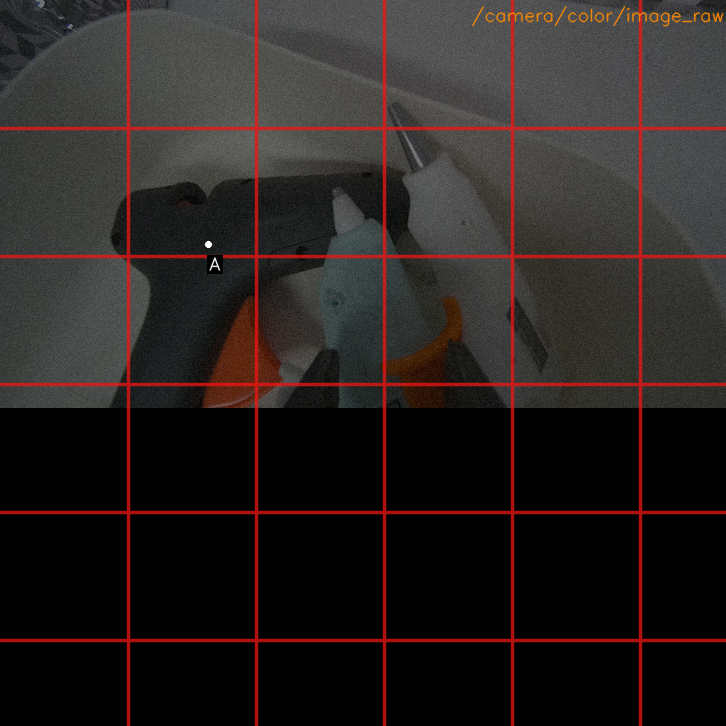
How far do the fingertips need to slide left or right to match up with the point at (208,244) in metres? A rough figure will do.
left 0.07m
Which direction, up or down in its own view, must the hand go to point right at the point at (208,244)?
up
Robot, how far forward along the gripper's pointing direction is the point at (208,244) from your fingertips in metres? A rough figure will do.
0.03m
